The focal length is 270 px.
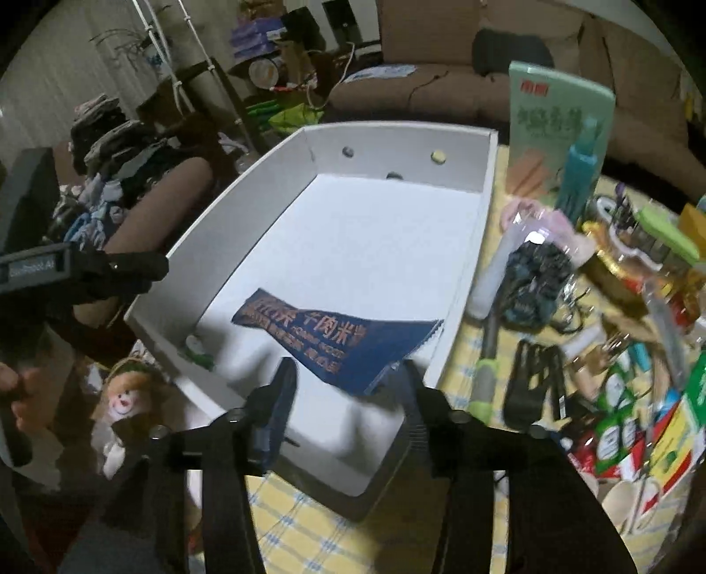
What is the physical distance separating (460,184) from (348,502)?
38.0cm

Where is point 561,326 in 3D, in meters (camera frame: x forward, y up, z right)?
(0.204, -0.035, 0.213)

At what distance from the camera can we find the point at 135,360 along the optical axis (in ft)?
0.890

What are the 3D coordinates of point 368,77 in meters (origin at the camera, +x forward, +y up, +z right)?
(0.863, 0.885, 0.090)

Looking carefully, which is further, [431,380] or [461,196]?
[461,196]

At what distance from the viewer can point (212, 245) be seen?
1.051 ft

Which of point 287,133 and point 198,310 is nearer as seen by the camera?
point 198,310

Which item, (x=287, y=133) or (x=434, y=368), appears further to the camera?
(x=287, y=133)

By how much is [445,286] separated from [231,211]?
286 millimetres

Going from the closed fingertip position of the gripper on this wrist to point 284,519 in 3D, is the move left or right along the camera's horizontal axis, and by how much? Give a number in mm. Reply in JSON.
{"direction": "left", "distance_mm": 57}

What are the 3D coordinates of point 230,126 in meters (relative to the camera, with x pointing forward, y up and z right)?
(1.102, 0.835, -0.592)

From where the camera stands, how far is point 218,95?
1.024 m

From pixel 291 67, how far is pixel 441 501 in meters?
1.881

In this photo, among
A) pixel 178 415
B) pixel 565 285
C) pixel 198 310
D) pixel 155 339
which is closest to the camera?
pixel 565 285

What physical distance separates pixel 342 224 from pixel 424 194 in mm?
125

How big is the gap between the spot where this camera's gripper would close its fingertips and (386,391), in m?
0.116

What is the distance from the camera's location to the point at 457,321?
14.5 centimetres

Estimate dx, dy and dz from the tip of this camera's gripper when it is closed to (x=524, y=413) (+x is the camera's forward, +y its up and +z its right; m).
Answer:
(0.036, -0.061, 0.141)

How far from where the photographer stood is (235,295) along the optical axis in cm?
34.0

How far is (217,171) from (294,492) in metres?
0.994

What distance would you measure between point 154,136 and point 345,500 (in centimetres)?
117.1

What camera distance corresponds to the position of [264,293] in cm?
32.3

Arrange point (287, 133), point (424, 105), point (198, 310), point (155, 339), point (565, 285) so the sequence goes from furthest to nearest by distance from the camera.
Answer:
point (287, 133) > point (424, 105) > point (198, 310) > point (155, 339) > point (565, 285)

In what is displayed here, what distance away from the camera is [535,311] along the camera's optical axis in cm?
19.3

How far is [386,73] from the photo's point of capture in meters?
0.857

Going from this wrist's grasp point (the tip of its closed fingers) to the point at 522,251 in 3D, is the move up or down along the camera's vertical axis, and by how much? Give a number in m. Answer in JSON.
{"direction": "up", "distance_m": 0.072}

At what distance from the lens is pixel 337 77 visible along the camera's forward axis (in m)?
0.900
